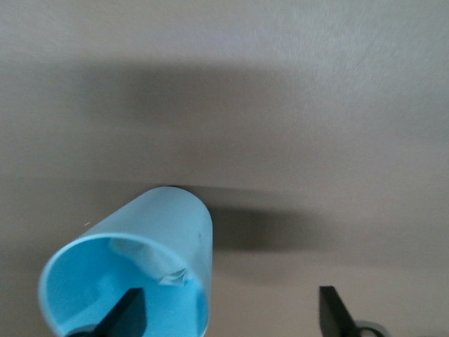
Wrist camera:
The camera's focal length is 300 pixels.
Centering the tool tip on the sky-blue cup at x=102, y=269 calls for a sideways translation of 7.8 centimeters to the left.
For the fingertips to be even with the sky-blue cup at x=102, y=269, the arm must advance 1.6 centimeters.
